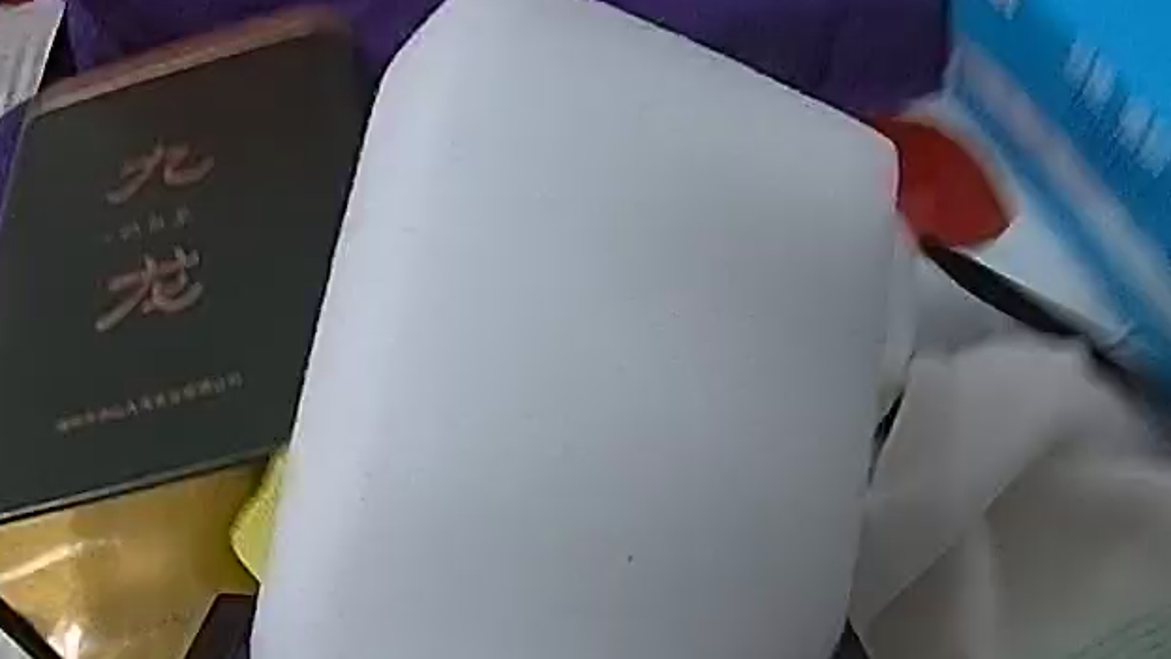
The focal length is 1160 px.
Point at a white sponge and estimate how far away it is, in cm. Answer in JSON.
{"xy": [584, 451], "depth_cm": 9.5}
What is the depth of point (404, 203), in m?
0.094
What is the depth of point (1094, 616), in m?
0.129
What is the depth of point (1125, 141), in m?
0.198
